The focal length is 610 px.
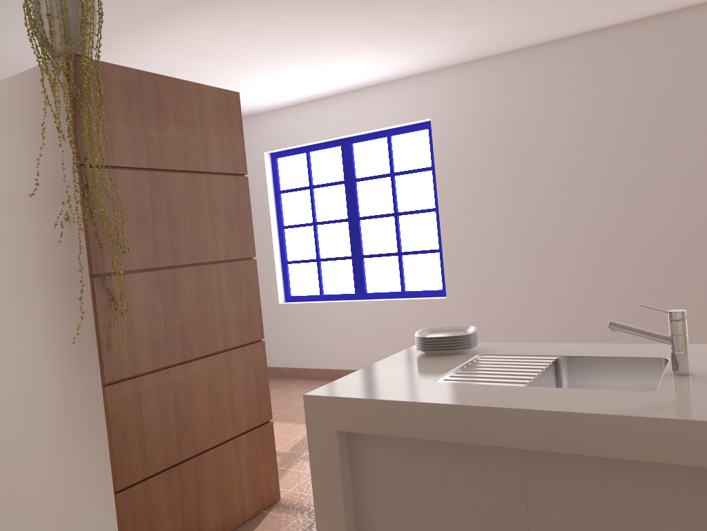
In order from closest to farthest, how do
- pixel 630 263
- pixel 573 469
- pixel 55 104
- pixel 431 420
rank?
pixel 573 469
pixel 431 420
pixel 55 104
pixel 630 263

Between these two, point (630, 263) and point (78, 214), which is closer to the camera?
point (78, 214)

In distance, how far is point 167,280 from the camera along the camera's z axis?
2507 millimetres

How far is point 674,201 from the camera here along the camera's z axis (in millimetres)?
4000

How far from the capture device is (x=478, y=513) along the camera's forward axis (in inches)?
63.0

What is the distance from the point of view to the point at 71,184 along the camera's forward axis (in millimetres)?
2238

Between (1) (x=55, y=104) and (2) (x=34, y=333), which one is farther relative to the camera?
(2) (x=34, y=333)

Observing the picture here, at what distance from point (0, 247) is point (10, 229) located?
0.12 m

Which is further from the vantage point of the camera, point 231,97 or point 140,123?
point 231,97

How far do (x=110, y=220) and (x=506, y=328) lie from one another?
10.6ft

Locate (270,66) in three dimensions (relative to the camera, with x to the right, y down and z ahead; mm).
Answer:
(-578, -1383, 4252)

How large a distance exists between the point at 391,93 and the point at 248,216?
8.20ft

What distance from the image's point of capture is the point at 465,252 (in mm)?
4791

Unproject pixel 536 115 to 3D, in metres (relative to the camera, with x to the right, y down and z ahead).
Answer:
(1.32, -1.08, 4.41)

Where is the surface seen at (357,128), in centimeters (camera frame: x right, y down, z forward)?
(4, -116, 520)

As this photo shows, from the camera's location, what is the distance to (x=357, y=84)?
4.99m

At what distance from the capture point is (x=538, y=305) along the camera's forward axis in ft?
14.8

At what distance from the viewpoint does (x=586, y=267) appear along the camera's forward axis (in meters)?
4.32

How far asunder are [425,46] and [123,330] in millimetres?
2863

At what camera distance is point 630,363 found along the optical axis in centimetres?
190

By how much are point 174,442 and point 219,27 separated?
2.26 metres

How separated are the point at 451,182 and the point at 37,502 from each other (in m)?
3.48

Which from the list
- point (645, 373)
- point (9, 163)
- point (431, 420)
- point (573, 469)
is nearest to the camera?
point (573, 469)
